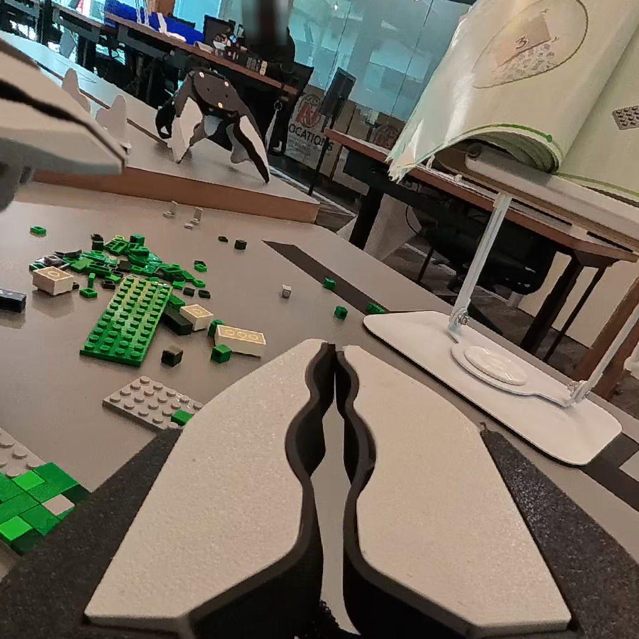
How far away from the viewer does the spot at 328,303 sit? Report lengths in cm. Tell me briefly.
I'd say 48.9cm.
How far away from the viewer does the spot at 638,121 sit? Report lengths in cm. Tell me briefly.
I'd say 37.2cm.
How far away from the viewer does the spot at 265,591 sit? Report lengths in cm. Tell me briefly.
I'd say 6.3cm.
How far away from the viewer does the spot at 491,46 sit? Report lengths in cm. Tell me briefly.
I'd say 42.0cm.
